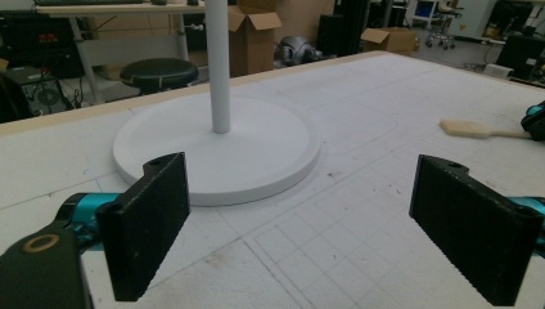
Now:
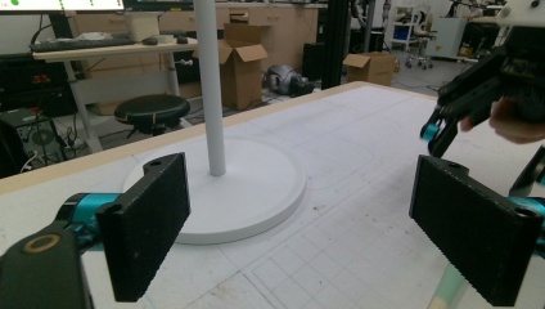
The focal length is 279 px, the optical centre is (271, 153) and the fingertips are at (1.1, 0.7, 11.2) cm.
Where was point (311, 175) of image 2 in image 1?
[327, 140]
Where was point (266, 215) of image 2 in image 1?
[274, 178]
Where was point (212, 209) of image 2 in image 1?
[212, 168]
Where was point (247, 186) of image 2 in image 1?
[253, 146]
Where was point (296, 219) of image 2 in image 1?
[307, 185]
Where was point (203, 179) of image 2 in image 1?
[205, 136]
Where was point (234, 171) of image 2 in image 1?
[240, 130]
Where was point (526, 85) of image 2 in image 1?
out of view
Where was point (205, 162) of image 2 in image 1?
[207, 119]
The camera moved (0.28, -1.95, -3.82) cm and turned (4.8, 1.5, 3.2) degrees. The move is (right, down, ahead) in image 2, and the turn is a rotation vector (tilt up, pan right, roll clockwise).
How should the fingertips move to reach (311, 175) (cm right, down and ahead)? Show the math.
In image 1: (327, 140)
Lens distortion: small
Without the rotation = (327, 140) rotated by (-4.8, -1.5, -3.2) degrees = (319, 160)
Shift in y = 160 - 175 = -15 px
Pixels from centre = 160 - 153 = 7 px
Depth = (focal length · move down - pixels from centre · move ahead) / shift = (279 · (-1.95) - 7 · (-3.82)) / (-15) = (-544.05 - (-26.74)) / (-15) = -517.31 / (-15) = 34.5 cm
Right of the camera = (x - centre x) · depth / focal length = (311 - 271) · 34.5 / 279 = 4.9 cm
Down from the camera = (y - centre y) · depth / focal length = (175 - 153) · 34.5 / 279 = 2.7 cm
From the fingertips = (right, down, depth) - fingertips = (4.9, 2.7, 34.5) - (1.1, 0.7, 11.2) = (3.8, 2.0, 23.3) cm
Between the fingers? no
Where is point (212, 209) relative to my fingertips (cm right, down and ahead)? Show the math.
In image 1: (212, 168)
Lens distortion: small
Without the rotation = (212, 168) rotated by (-4.8, -1.5, -3.2) degrees = (205, 195)
Shift in y = 195 - 209 = -14 px
Pixels from centre = 195 - 153 = 42 px
Depth = (focal length · move down - pixels from centre · move ahead) / shift = (279 · (-1.95) - 42 · (-3.82)) / (-14) = (-544.05 - (-160.44)) / (-14) = -383.61 / (-14) = 27.4 cm
Right of the camera = (x - centre x) · depth / focal length = (212 - 271) · 27.4 / 279 = -5.8 cm
Down from the camera = (y - centre y) · depth / focal length = (209 - 153) · 27.4 / 279 = 5.5 cm
From the fingertips = (right, down, depth) - fingertips = (-5.8, 5.5, 27.4) - (1.1, 0.7, 11.2) = (-6.9, 4.8, 16.2) cm
Between the fingers? no
